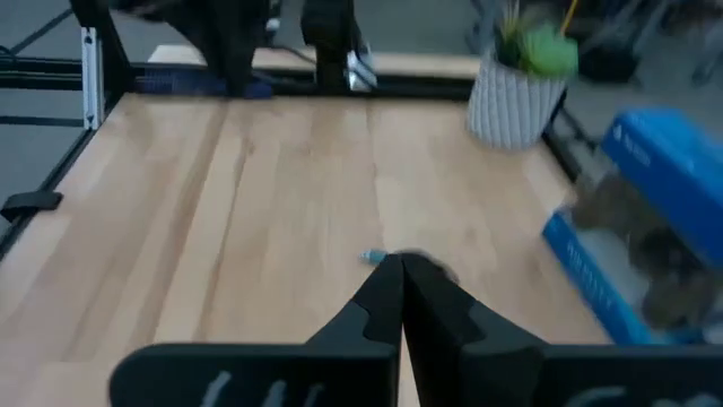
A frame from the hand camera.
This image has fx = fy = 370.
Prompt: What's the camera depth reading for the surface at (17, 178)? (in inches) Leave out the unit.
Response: 18.5

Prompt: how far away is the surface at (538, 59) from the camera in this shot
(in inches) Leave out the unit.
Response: 19.8

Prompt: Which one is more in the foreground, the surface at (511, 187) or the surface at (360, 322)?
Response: surface at (360, 322)

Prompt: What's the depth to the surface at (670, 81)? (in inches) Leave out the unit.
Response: 111.2

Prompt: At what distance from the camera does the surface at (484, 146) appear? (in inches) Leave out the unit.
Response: 23.6

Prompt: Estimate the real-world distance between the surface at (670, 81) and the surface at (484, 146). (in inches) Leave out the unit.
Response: 128.2

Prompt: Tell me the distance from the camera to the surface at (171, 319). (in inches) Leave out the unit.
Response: 14.2

